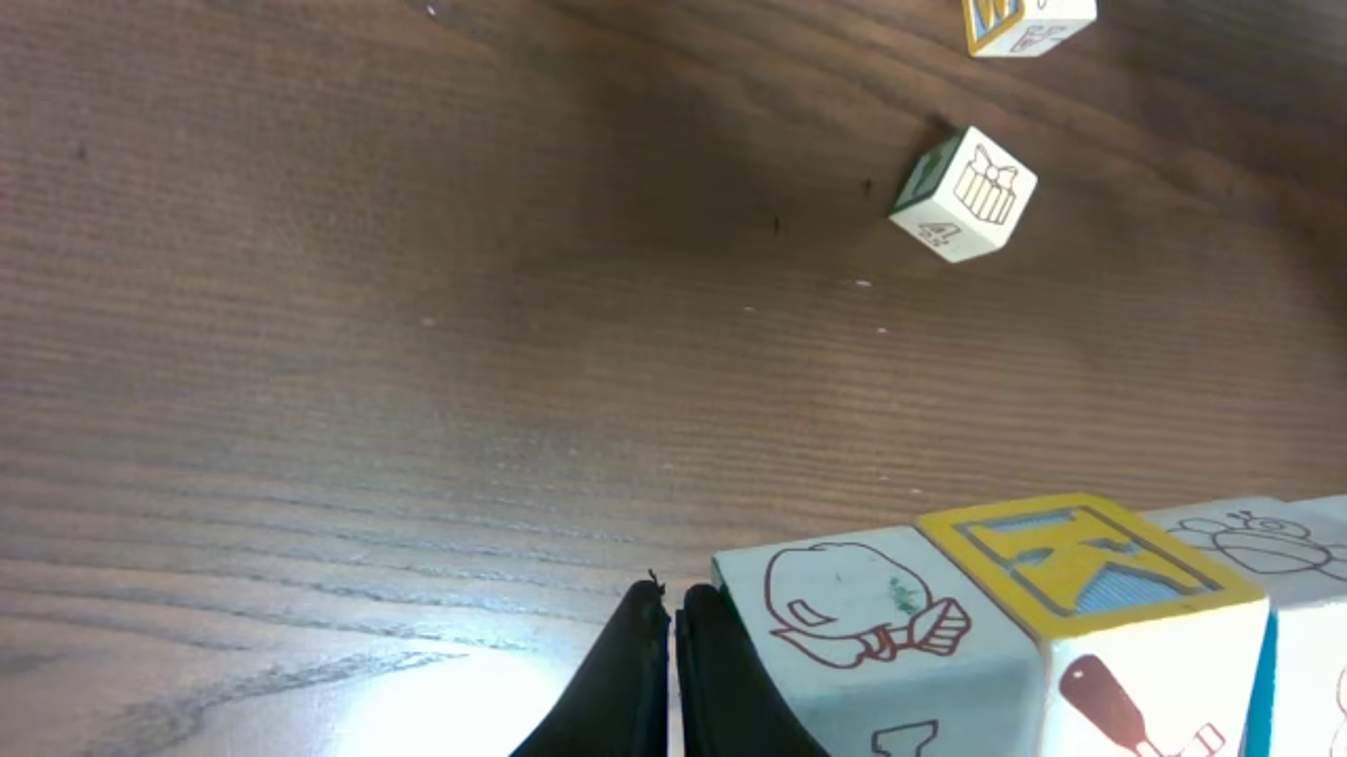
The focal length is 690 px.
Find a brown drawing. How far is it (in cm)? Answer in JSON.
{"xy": [853, 606], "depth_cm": 8.8}
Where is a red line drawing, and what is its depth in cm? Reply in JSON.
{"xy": [1270, 545], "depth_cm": 10.2}
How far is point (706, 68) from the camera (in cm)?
22.7
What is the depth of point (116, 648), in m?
0.18
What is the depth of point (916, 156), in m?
0.25
